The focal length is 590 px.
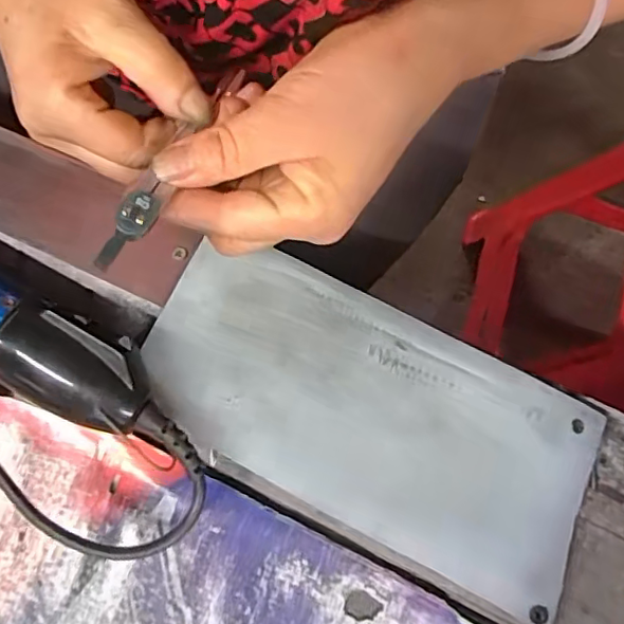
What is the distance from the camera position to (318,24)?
0.238 metres

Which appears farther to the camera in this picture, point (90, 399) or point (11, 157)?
point (11, 157)

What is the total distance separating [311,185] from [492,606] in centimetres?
19.1

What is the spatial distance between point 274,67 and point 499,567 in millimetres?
242

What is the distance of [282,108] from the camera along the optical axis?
0.216 meters

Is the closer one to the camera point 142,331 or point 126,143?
point 126,143

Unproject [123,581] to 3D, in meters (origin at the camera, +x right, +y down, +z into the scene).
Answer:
(-0.082, 0.113, 0.264)

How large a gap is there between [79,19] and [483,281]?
71.3 centimetres

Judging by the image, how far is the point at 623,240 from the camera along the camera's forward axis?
1.018m

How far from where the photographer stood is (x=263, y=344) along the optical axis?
27.8 cm

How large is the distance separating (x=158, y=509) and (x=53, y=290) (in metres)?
0.112

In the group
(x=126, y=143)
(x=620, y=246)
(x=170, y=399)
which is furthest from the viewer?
(x=620, y=246)

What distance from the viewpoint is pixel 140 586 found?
0.265 meters

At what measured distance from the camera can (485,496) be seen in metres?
0.280

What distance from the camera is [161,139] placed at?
0.775 feet

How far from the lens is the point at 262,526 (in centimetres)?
27.1

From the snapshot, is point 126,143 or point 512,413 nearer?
point 126,143

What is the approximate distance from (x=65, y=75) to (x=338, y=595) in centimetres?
24.2

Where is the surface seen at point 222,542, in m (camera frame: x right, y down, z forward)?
(-0.041, 0.098, 0.271)

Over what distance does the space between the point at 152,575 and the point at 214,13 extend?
0.820 feet

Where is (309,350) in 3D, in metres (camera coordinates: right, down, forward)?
(-0.003, 0.016, 0.279)

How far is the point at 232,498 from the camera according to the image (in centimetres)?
27.2

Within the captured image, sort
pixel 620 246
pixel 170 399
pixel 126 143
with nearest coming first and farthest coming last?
pixel 126 143, pixel 170 399, pixel 620 246
